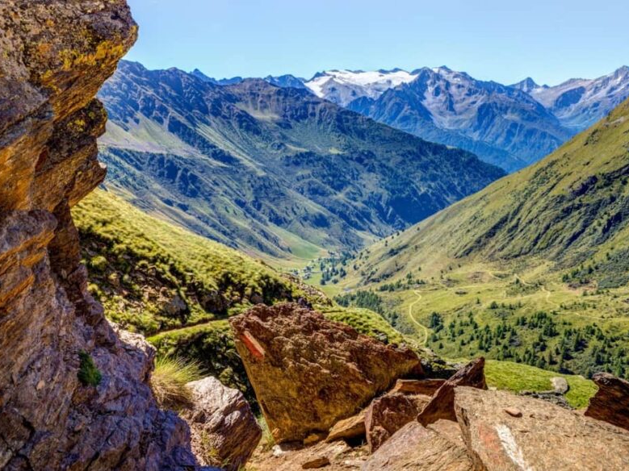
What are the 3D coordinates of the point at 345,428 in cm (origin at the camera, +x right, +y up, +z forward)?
(137, -873, 2069)

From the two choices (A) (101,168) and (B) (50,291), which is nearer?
(B) (50,291)

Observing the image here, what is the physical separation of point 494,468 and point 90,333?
44.1ft

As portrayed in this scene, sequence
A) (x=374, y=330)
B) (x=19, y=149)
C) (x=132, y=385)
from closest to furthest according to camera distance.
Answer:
1. (x=19, y=149)
2. (x=132, y=385)
3. (x=374, y=330)

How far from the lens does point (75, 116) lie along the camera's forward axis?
15793 mm

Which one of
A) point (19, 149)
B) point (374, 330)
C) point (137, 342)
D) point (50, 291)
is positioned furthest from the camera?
point (374, 330)

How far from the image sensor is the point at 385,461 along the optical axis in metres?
14.1

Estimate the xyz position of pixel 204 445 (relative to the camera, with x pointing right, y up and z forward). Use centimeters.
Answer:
(-443, -846, 1832)

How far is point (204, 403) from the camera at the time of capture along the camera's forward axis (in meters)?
20.5

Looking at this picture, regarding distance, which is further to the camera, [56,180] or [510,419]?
[56,180]

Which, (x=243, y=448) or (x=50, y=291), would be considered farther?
(x=243, y=448)

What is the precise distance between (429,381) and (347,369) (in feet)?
13.0

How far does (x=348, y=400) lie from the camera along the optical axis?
73.9 feet

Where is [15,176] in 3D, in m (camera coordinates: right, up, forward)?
(-7.39, 1.46, 11.16)

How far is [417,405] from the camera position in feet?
62.1

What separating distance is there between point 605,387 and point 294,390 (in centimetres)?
1348

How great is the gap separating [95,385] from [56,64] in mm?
9493

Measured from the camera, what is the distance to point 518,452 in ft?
37.0

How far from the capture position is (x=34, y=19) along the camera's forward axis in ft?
39.6

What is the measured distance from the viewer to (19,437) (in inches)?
426

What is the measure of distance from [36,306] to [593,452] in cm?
1499

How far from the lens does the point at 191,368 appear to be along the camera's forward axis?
25473 millimetres

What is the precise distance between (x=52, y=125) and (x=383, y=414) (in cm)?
1581
